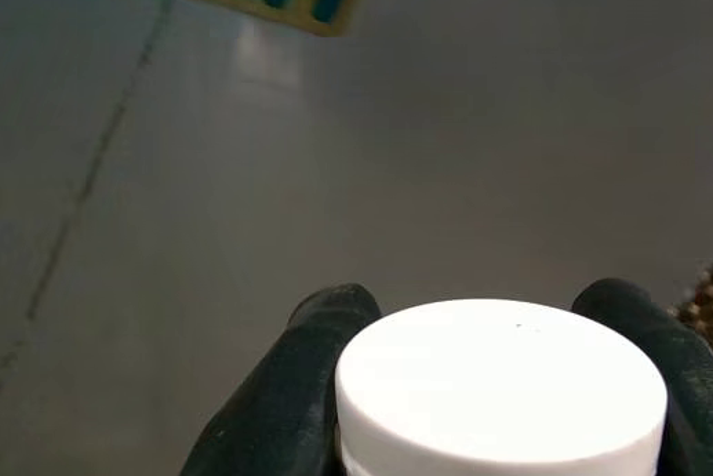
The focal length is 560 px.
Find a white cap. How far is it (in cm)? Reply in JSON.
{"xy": [502, 421], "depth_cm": 5.6}
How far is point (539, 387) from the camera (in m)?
0.06
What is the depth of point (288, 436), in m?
0.06
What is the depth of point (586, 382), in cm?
6.2
